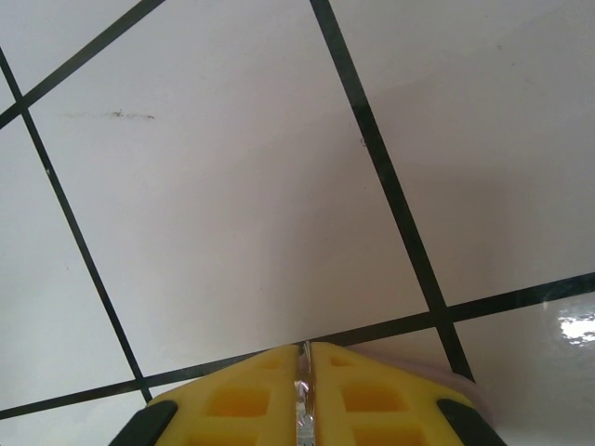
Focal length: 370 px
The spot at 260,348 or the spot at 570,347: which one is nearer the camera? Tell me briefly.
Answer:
The spot at 570,347, it seems.
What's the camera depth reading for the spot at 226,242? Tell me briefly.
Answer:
Roughly 10.1 cm from the viewpoint.
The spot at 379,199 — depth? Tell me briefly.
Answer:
About 8.5 cm.
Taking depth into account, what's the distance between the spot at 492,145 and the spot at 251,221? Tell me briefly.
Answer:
5.9 cm or so.
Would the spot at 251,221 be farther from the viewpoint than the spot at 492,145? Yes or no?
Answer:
yes
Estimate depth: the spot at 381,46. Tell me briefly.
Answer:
Roughly 7.8 cm from the viewpoint.
